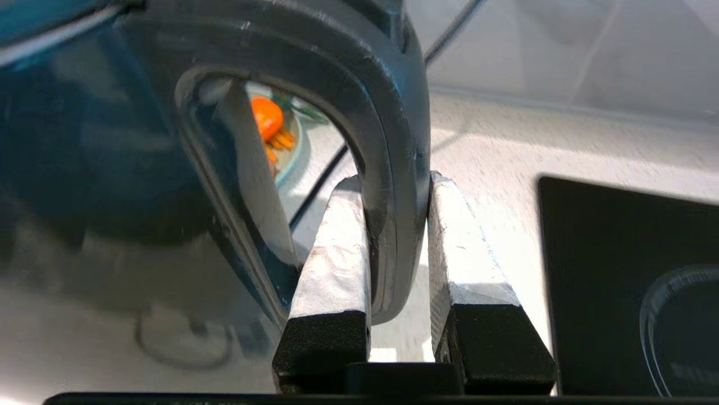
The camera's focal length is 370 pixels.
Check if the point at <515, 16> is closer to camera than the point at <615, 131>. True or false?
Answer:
True.
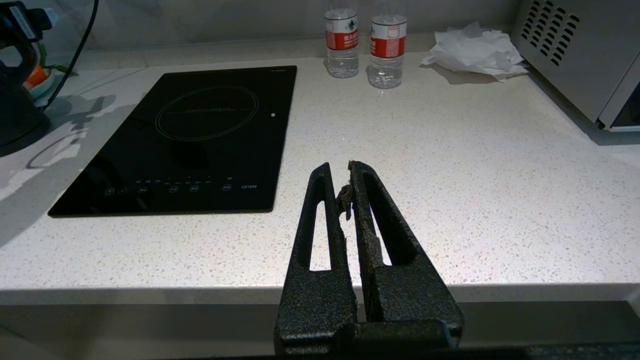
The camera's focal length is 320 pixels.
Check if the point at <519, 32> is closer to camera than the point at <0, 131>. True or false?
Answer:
False.
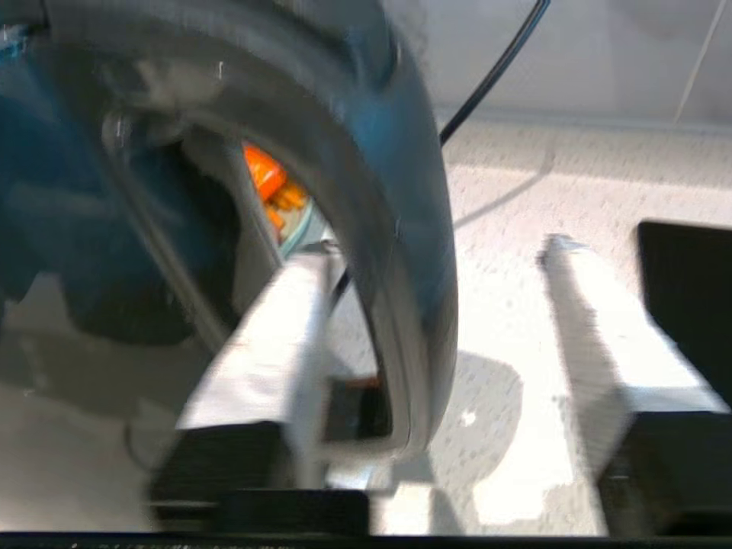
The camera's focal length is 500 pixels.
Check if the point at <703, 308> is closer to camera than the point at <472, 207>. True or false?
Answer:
True.
